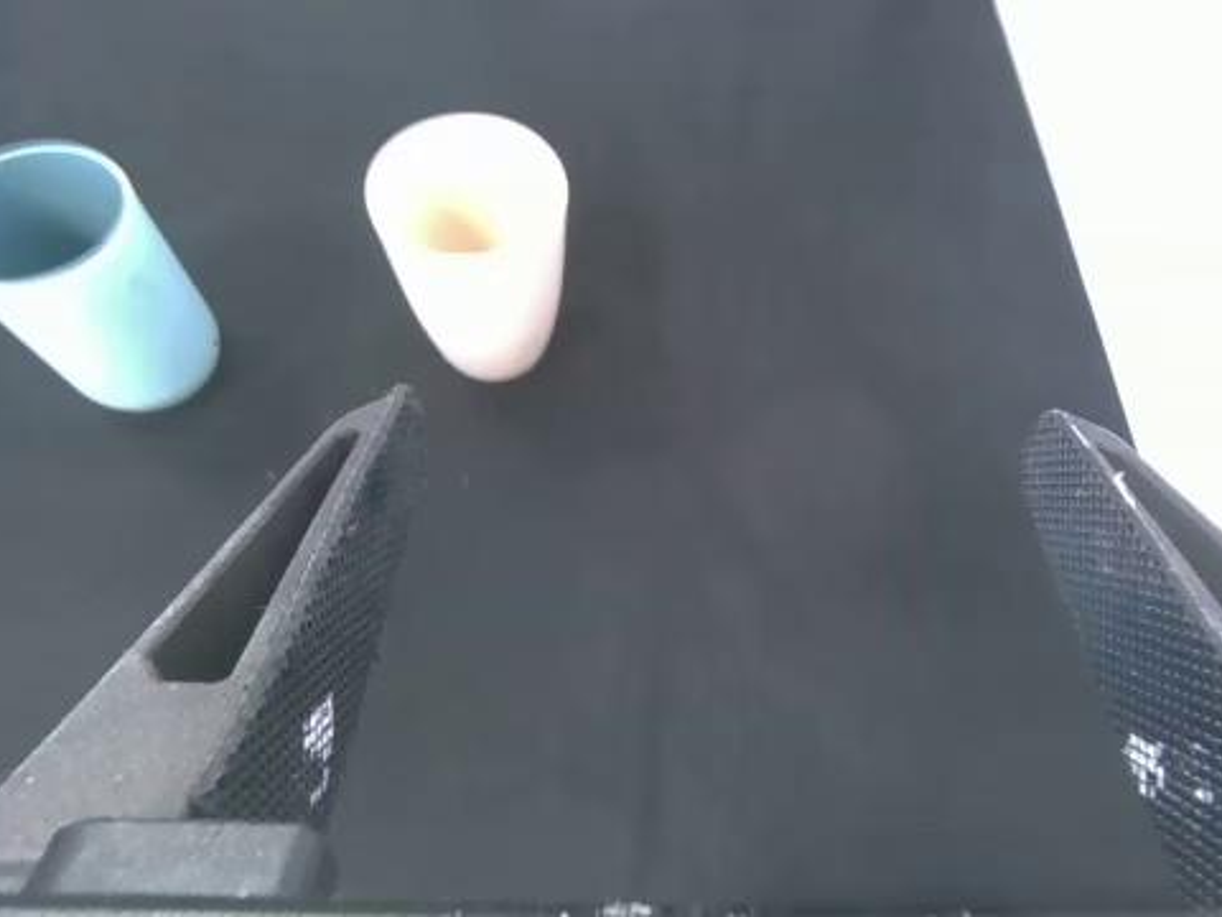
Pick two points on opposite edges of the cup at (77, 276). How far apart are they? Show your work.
True size ≈ 7.1 cm
Opposite edges: (23, 341), (139, 203)
Size in pixels = sqrt((139 - 23)^2 + (341 - 203)^2) = 180 px
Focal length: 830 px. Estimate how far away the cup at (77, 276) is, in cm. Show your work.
Distance from the camera = focal length * true size / size in pixels = 830 * 7.1 / 180 = 32.7 cm
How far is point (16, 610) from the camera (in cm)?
34.1
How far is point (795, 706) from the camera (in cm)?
34.4
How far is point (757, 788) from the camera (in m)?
0.328
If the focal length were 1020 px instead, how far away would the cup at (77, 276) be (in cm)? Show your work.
Distance from the camera = focal length * true size / size in pixels = 1020 * 7.1 / 180 = 40.2 cm
